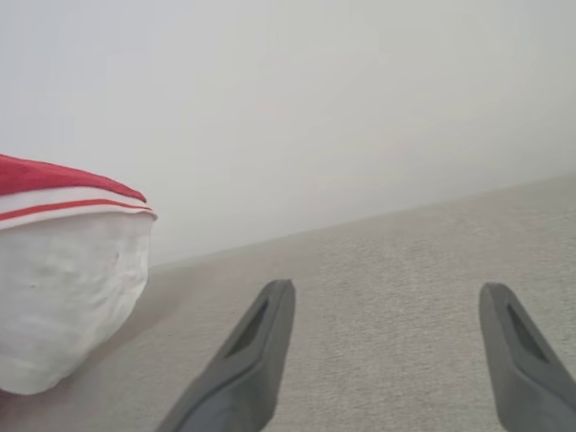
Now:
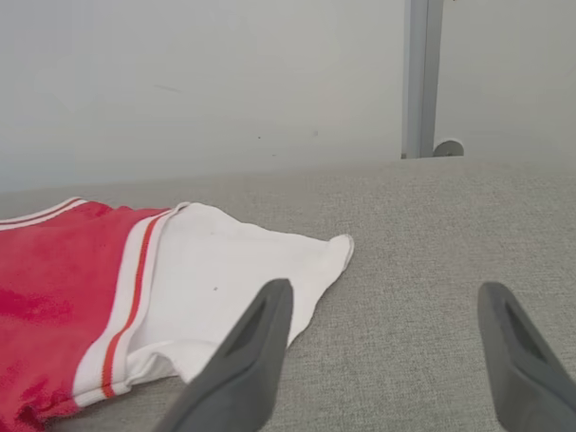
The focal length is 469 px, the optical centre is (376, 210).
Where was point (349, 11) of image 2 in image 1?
[552, 29]
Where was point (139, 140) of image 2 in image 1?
[362, 184]
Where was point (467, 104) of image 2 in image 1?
out of view
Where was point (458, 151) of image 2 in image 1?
out of view
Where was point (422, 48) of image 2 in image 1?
out of view
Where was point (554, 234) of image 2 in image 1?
out of view
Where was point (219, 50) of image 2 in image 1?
[431, 89]
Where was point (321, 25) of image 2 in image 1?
[525, 47]
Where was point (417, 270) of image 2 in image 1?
out of view
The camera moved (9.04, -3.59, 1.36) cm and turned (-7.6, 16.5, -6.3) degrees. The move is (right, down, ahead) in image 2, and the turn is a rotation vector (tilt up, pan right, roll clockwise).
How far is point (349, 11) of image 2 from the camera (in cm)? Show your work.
In image 1: (552, 29)
Lens distortion: small
Without the rotation = (552, 29) rotated by (7.6, -16.5, 6.3) degrees = (437, -18)
Disparity in x = 437 - 349 = 88 px
Pixels from centre = 437 - 376 = 61 px
Depth = (focal length * move right - pixels from centre * move ahead) / disparity = (469 * 9.04 - 61 * 1.36) / 88 = (4239.76 - 82.96) / 88 = 4156.8 / 88 = 47.2 cm
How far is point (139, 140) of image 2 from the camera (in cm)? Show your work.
In image 1: (362, 184)
Lens distortion: small
Without the rotation = (362, 184) rotated by (7.6, -16.5, 6.3) degrees = (227, 108)
Disparity in x = 227 - 139 = 88 px
Pixels from centre = 227 - 376 = -149 px
Depth = (focal length * move right - pixels from centre * move ahead) / disparity = (469 * 9.04 - (-149) * 1.36) / 88 = (4239.76 - (-202.64)) / 88 = 4442.4 / 88 = 50.5 cm
